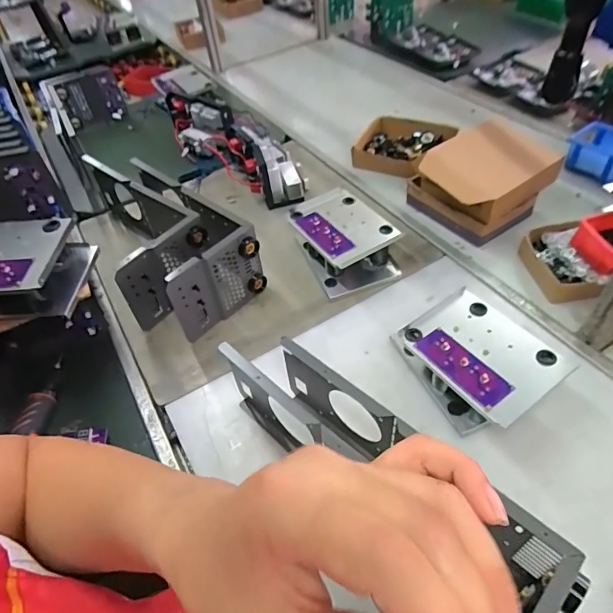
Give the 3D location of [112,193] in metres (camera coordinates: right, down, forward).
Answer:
(-0.470, -0.274, 1.083)

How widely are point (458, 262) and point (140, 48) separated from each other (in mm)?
1718

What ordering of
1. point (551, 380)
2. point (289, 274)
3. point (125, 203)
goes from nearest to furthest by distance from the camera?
point (551, 380), point (289, 274), point (125, 203)

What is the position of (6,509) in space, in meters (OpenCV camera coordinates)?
(-0.175, 0.119, 0.262)

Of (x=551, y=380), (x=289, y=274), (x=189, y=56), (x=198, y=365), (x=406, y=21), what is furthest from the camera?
(x=189, y=56)

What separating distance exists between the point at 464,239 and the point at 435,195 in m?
0.10

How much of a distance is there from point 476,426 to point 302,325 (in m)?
0.33

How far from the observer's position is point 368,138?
44.93 inches

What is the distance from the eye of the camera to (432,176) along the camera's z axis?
0.87 meters

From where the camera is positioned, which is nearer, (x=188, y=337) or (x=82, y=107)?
(x=188, y=337)

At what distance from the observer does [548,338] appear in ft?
2.32

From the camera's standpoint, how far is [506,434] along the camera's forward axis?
62.5 cm

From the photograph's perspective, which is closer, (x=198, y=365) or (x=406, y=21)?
(x=198, y=365)

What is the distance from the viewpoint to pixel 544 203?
3.071ft

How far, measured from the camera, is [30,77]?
1.90 m

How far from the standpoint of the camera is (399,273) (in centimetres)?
85.8

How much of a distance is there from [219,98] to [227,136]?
371 mm

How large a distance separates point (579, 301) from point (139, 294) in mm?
751

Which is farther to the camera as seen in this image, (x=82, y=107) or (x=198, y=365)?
(x=82, y=107)

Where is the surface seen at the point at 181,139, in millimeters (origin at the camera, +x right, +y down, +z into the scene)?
(-336, -448, 1202)

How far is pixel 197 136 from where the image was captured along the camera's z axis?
1212 mm

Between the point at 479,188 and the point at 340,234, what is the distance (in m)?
0.32

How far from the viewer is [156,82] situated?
1.42 meters
